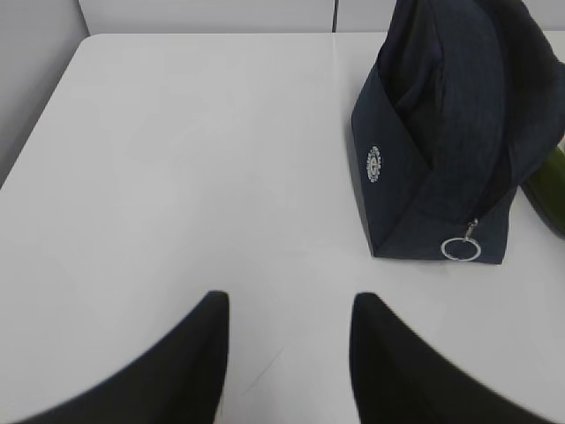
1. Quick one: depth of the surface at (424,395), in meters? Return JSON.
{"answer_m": 0.071}
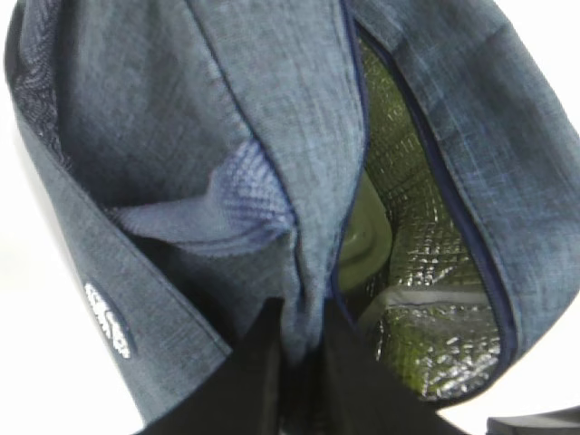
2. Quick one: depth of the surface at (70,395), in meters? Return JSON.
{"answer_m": 0.246}
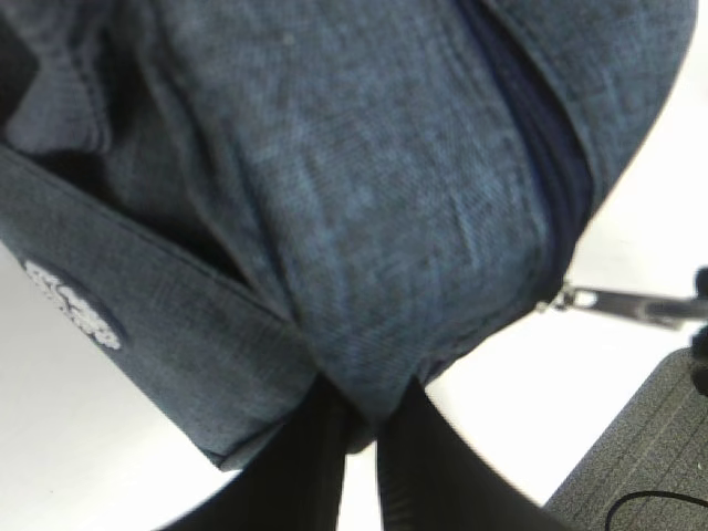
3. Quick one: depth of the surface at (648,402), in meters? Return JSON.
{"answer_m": 0.995}
